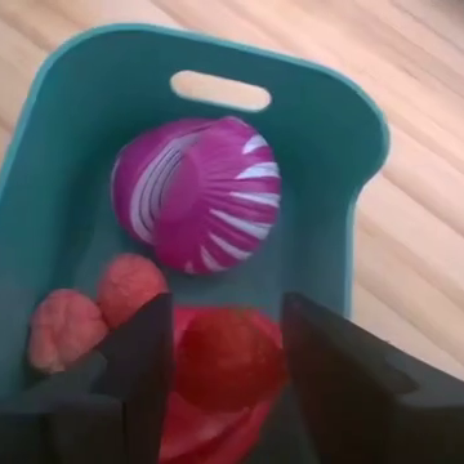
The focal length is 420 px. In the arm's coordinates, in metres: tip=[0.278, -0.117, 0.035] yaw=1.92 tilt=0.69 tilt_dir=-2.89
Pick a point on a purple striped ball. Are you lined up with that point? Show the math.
Purple striped ball: pixel (197, 193)
Where the gripper would land if it went straight down: (233, 304)
Offset right in the picture: about -0.009 m
Offset up in the picture: about 0.035 m
Picture right, in the arm's axes = (cos(yaw), sin(yaw)) = (cos(1.92), sin(1.92)) = (-0.342, 0.940)
Picture up, in the arm's axes = (-sin(yaw), cos(yaw)) = (-0.940, -0.342)
Move = offset right * picture right + offset up * picture up = -0.009 * (-0.342, 0.940) + 0.035 * (-0.940, -0.342) = (-0.030, -0.020) m
Target = tip + move = (0.278, -0.117) + (-0.030, -0.020) = (0.248, -0.137) m
Distance to move = sqrt((-0.030)^2 + (-0.020)^2) = 0.036 m
Lined up (within 0.02 m)? 0.036 >= 0.02, so no
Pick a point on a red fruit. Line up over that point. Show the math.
Red fruit: pixel (227, 357)
Where the gripper would land if it went straight down: (233, 304)
Offset right in the picture: about -0.004 m
Offset up in the picture: about -0.013 m
Picture right, in the arm's axes = (cos(yaw), sin(yaw)) = (cos(1.92), sin(1.92)) = (-0.342, 0.940)
Picture up, in the arm's axes = (-sin(yaw), cos(yaw)) = (-0.940, -0.342)
Move = offset right * picture right + offset up * picture up = -0.004 * (-0.342, 0.940) + (-0.013) * (-0.940, -0.342) = (0.014, 0.001) m
Target = tip + move = (0.278, -0.117) + (0.014, 0.001) = (0.292, -0.116) m
Distance to move = sqrt(0.014^2 + 0.001^2) = 0.014 m
Lined up before the move (within 0.02 m)? 0.014 < 0.02, so yes
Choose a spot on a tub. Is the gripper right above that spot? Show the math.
Tub: pixel (43, 193)
Where the gripper would land if it went straight down: (233, 304)
Offset right in the picture: about -0.058 m
Offset up in the picture: about 0.037 m
Picture right, in the arm's axes = (cos(yaw), sin(yaw)) = (cos(1.92), sin(1.92)) = (-0.342, 0.940)
Picture up, in the arm's axes = (-sin(yaw), cos(yaw)) = (-0.940, -0.342)
Move = offset right * picture right + offset up * picture up = -0.058 * (-0.342, 0.940) + 0.037 * (-0.940, -0.342) = (-0.015, -0.067) m
Target = tip + move = (0.278, -0.117) + (-0.015, -0.067) = (0.263, -0.184) m
Distance to move = sqrt((-0.015)^2 + (-0.067)^2) = 0.069 m
Lined up (within 0.02 m)? 0.069 >= 0.02, so no
